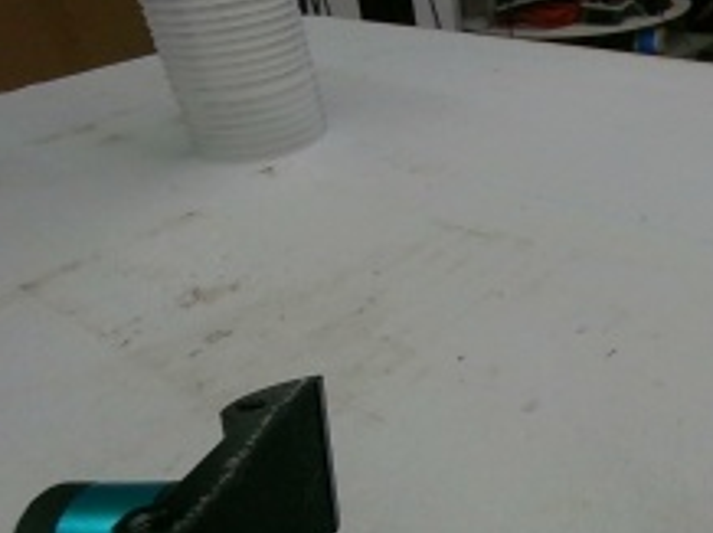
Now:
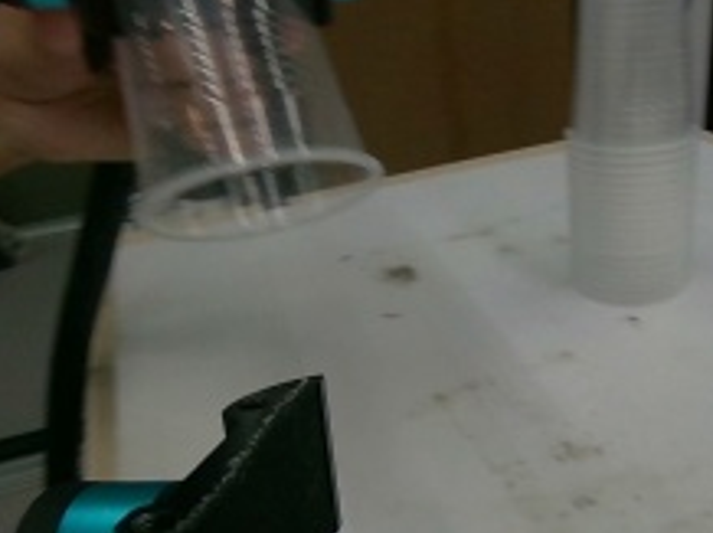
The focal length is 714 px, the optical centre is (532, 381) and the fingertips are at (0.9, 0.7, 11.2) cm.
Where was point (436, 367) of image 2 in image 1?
[22, 259]
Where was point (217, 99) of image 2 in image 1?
out of view
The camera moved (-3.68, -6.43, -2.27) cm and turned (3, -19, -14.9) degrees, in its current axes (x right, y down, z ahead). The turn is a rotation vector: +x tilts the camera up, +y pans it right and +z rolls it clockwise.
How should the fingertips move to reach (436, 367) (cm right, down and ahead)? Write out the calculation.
In image 1: (22, 259)
Lens distortion: small
Corrected for the turn = (22, 259) rotated by (-3, 19, 14.9) degrees = (355, 232)
Parallax in y = 232 − 367 = -135 px
Pixels from centre = 232 − 381 = -149 px
Depth = (focal length × move down − pixels from centre × move ahead) ÷ parallax = (714 × (-6.43) − (-149) × (-2.27)) ÷ (-135) = (-4591.02 − 338.23) ÷ (-135) = -4929.25 ÷ (-135) = 36.5 cm
Right of the camera = (x − centre x) × depth ÷ focal length = (436 − 532) × 36.5 ÷ 714 = -4.9 cm
Down from the camera = (y − centre y) × depth ÷ focal length = (367 − 381) × 36.5 ÷ 714 = -0.7 cm
Offset = (right, down, depth) − fingertips = (-4.9, -0.7, 36.5) − (0.9, 0.7, 11.2) = (-5.8, -1.4, 25.3) cm
Between the fingers? no
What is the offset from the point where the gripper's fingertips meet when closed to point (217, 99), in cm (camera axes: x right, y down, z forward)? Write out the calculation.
In image 1: out of view, so can't triangulate
Depth by eye ≈ 18.3 cm
Right of the camera = (x − centre x) × depth ÷ focal length = (217 − 532) × 18.3 ÷ 714 = -8.1 cm
Down from the camera = (y − centre y) × depth ÷ focal length = (99 − 381) × 18.3 ÷ 714 = -7.2 cm
Offset = (right, down, depth) − fingertips = (-8.1, -7.2, 18.3) − (0.9, 0.7, 11.2) = (-9.0, -7.9, 7.1) cm
Between the fingers? no
